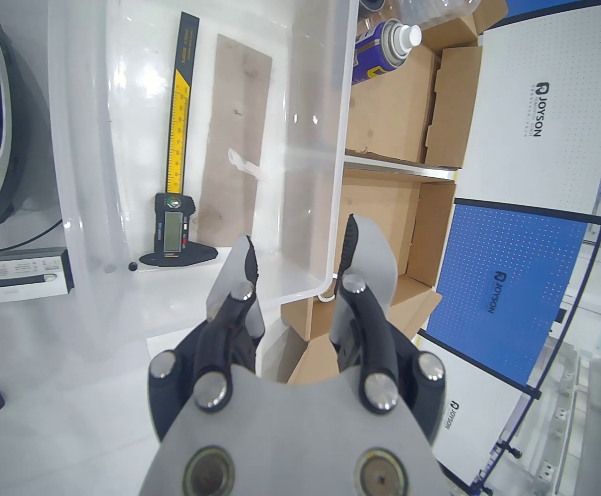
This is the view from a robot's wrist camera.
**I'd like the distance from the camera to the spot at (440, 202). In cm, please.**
42.3 centimeters

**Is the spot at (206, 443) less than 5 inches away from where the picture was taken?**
yes

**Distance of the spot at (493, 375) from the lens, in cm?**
190.6 centimeters

